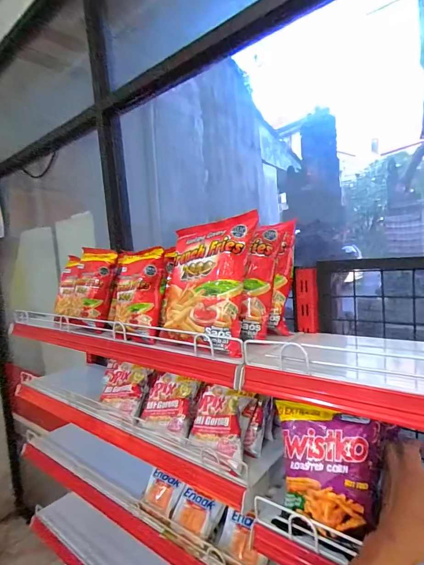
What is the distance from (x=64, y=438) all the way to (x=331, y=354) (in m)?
0.957

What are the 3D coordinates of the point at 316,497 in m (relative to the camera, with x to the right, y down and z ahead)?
(0.143, 0.295, 0.453)

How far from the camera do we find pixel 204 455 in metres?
0.574

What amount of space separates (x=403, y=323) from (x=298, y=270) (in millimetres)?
215

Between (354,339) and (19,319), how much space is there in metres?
0.930

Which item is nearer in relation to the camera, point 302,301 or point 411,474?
point 411,474

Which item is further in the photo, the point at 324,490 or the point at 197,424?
the point at 197,424

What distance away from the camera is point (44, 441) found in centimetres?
107.4

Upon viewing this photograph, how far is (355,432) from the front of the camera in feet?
1.492

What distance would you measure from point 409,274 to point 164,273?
0.466m

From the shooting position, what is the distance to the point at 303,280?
68.0cm

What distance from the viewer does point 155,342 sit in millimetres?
652

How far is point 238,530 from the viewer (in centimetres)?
60.9

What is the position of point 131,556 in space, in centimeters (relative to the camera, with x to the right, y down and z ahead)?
(-26.7, 90.2, 109.0)

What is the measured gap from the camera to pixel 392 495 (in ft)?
1.373

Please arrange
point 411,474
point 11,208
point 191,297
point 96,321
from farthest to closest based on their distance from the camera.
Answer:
point 11,208
point 96,321
point 191,297
point 411,474

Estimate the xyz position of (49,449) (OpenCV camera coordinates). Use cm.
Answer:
(-53.7, 55.2, 109.3)

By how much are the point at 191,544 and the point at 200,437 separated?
0.223 m

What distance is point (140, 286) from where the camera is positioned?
2.226ft

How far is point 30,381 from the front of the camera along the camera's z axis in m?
1.026

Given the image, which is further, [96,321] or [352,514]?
[96,321]

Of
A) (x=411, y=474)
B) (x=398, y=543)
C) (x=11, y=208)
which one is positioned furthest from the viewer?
(x=11, y=208)

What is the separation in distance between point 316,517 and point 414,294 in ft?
1.307
